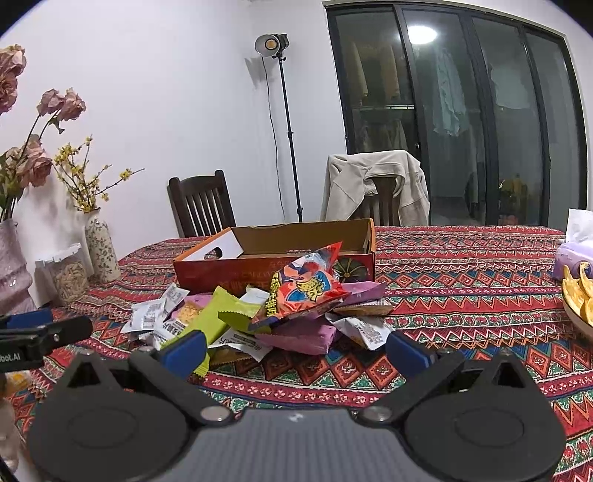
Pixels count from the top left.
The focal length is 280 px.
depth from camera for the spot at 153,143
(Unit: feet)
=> about 2.9 feet
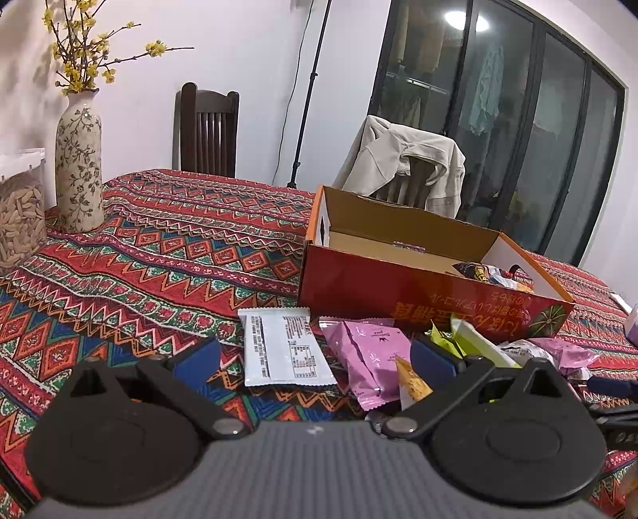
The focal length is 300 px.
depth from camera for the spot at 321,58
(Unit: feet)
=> about 4.7 feet
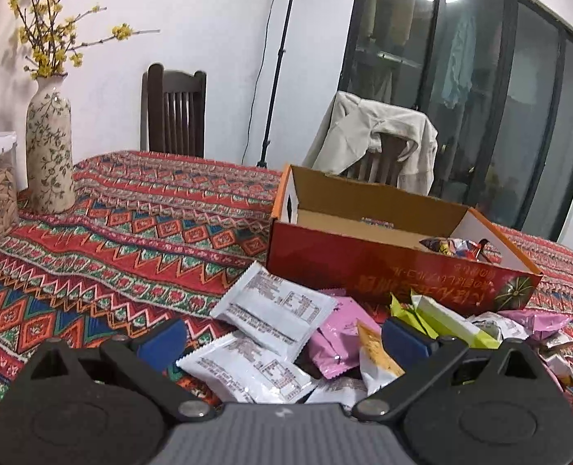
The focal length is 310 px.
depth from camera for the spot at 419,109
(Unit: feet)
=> about 5.9 feet
